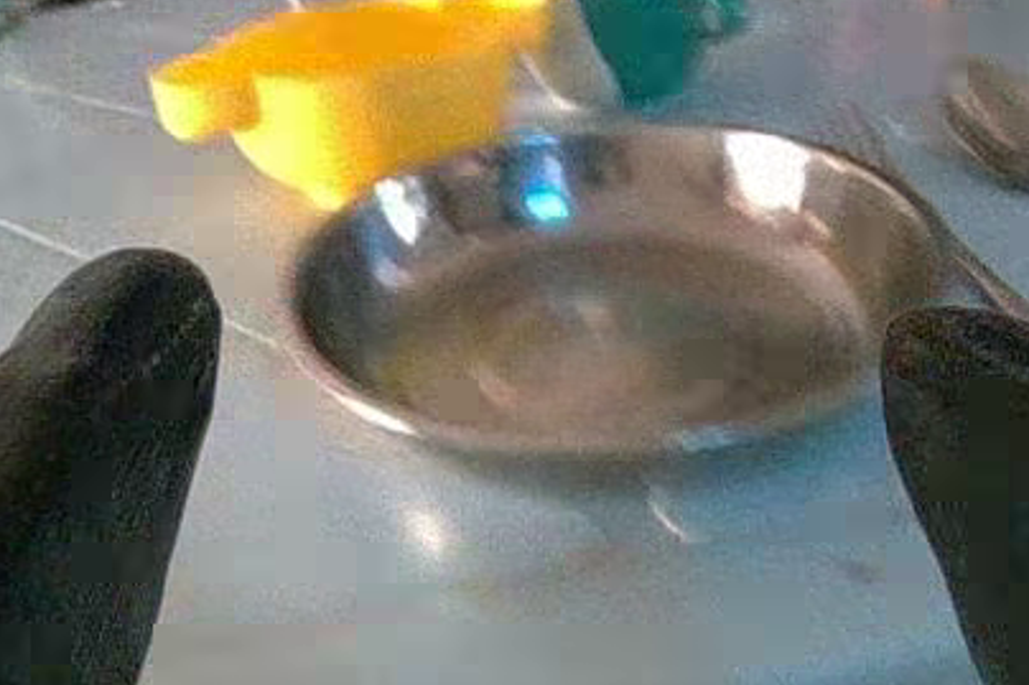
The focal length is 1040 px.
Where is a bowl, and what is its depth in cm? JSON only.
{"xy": [640, 289], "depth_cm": 29.1}
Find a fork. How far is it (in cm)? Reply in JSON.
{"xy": [849, 128], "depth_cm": 37.7}
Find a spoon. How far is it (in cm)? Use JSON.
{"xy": [1014, 123], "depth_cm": 33.4}
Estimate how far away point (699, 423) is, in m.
0.234
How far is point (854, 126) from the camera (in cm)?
37.9
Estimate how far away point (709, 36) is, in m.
0.389
